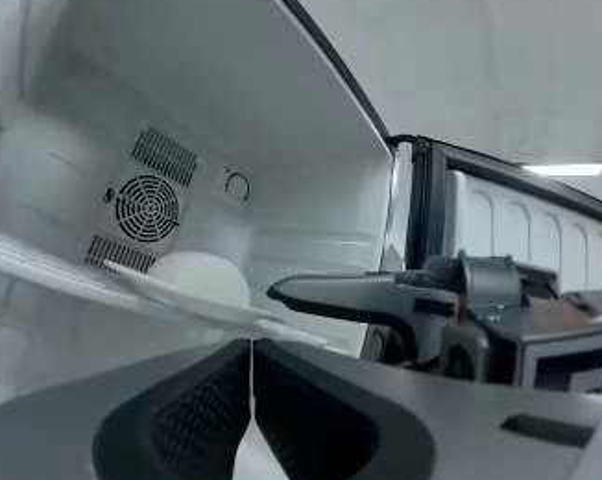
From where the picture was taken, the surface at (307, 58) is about 9 in away.
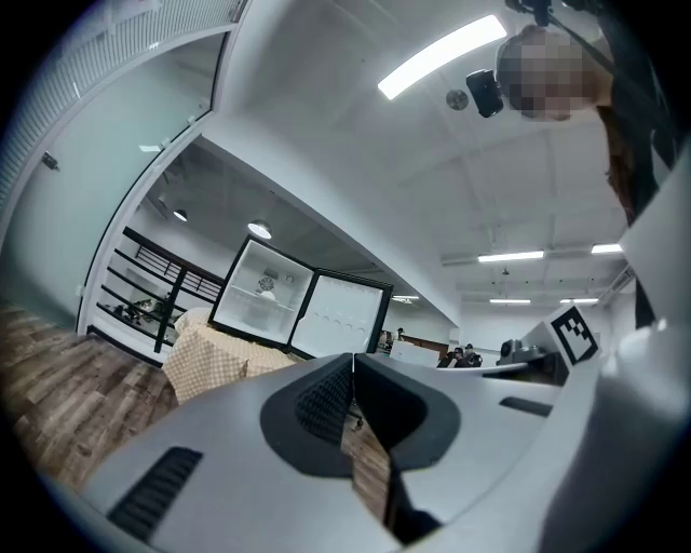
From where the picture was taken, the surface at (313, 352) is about 27 in away.
